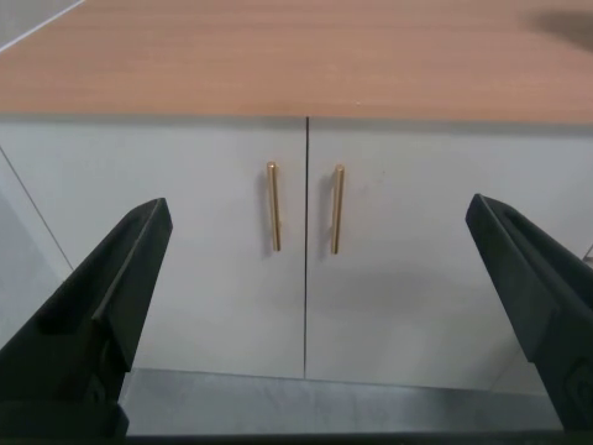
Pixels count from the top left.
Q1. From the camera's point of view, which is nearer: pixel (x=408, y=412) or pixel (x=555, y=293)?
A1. pixel (x=555, y=293)

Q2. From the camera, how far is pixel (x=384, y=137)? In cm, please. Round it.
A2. 39 centimeters

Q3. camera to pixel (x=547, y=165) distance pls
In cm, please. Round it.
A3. 41 centimeters

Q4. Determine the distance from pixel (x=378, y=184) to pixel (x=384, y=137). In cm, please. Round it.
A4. 6 centimeters

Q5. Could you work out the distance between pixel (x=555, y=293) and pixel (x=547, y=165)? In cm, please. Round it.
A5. 38 centimeters

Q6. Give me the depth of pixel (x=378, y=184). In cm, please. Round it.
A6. 43 centimeters

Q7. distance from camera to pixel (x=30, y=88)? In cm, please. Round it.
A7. 40 centimeters

